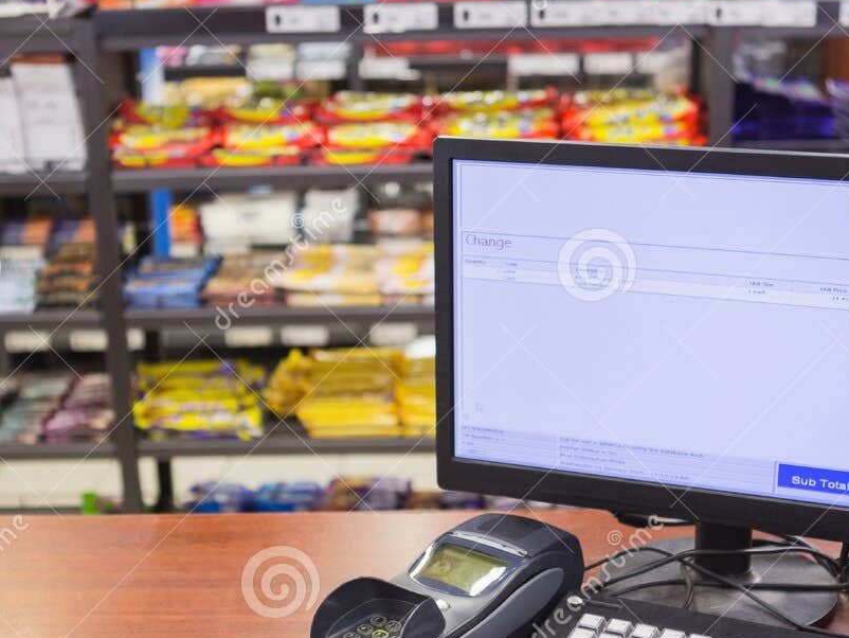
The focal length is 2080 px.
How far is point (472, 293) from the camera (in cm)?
145.3
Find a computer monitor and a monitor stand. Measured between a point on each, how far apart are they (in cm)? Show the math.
Computer monitor: pixel (744, 336), depth ≈ 138.9 cm
Monitor stand: pixel (735, 569), depth ≈ 150.2 cm
Offset across the image ≈ 16.3 cm
Depth offset = 150.2 - 138.9 = 11.3 cm
Straight-line distance = √(offset across the image² + depth offset²) = √(16.3² + 11.3²) = 19.8 cm
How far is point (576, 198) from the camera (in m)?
1.404
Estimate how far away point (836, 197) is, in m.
1.346
